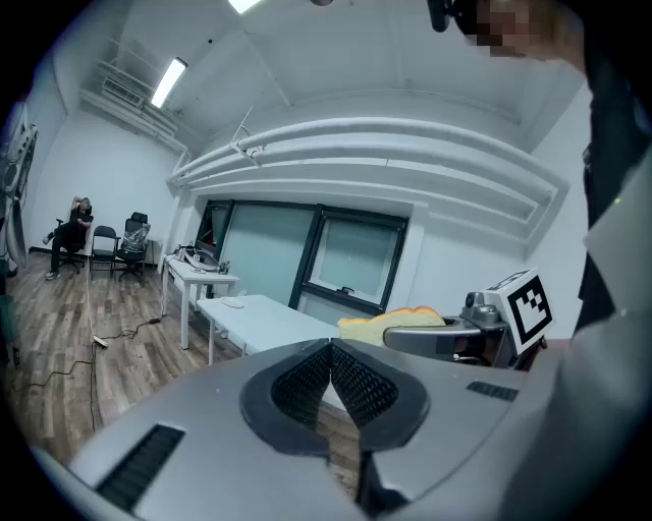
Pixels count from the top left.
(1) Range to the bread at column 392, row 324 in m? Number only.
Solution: 0.17
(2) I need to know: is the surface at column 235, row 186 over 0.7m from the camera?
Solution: Yes
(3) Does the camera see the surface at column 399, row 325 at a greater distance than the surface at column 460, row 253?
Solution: No
